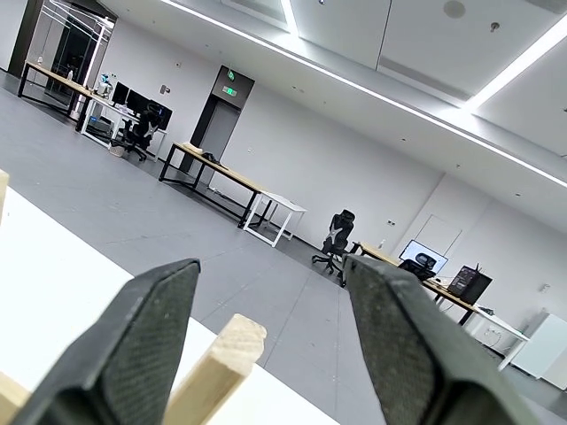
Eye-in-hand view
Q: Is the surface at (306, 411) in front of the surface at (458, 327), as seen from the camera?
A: No
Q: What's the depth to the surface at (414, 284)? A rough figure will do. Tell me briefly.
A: Somewhere near 7 cm.
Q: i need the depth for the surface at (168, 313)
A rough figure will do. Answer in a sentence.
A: The depth is 8 cm.
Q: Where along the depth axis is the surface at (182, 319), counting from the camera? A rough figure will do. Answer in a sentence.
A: It's 9 cm away.
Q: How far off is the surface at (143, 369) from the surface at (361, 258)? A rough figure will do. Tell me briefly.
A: 7 cm
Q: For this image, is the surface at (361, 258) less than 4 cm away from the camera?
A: No
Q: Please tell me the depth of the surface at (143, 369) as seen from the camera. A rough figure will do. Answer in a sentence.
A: The depth is 6 cm.
